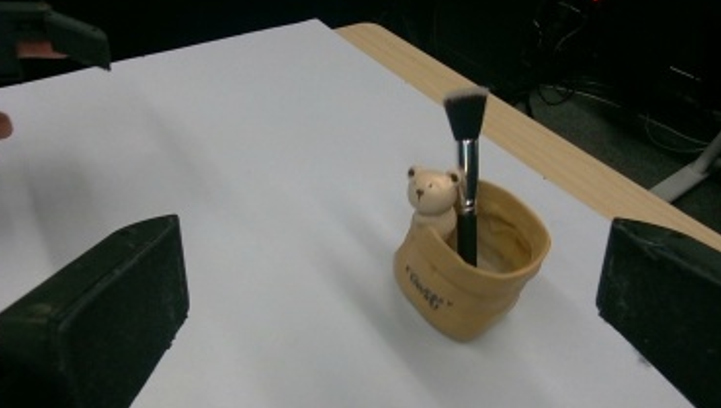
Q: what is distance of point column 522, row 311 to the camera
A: ~29.2 cm
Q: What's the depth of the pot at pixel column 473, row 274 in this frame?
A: ~22.2 cm
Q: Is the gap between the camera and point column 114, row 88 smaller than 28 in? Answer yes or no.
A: yes
